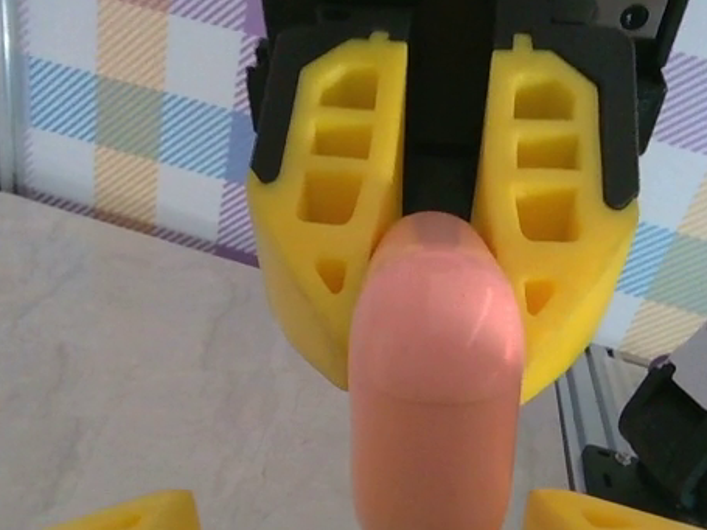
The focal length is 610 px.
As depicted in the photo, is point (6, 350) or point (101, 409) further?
point (6, 350)

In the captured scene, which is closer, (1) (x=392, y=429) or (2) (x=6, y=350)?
(1) (x=392, y=429)

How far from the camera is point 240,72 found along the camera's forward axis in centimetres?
71.3

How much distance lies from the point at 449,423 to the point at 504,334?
12mm

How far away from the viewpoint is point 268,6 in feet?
0.458

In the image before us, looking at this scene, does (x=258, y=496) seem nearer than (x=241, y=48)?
Yes

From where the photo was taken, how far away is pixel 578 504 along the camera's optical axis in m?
0.080

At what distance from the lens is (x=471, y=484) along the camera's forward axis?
0.074 meters

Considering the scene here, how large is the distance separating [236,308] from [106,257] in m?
0.167

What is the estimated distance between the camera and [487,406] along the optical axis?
0.070 metres

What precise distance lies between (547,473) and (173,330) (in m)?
0.370

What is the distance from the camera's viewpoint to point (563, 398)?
24.72 inches

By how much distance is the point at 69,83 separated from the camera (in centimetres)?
75.9

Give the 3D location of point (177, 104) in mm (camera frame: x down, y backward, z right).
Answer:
(-192, -744, -211)

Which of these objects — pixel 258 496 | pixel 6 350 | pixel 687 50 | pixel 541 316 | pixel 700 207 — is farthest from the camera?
pixel 700 207

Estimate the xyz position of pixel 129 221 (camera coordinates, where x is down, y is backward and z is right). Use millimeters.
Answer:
(-58, -819, -299)

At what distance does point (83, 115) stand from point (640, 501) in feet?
2.427

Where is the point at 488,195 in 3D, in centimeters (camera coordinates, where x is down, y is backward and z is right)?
(-1.2, -10.4, 2.3)

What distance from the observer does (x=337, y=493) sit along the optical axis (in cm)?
45.1

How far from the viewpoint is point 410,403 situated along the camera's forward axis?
69mm

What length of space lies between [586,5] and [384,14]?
0.129ft

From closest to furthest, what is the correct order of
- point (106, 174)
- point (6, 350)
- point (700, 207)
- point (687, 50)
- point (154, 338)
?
point (6, 350)
point (154, 338)
point (687, 50)
point (700, 207)
point (106, 174)

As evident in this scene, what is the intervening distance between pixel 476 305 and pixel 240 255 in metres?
0.754
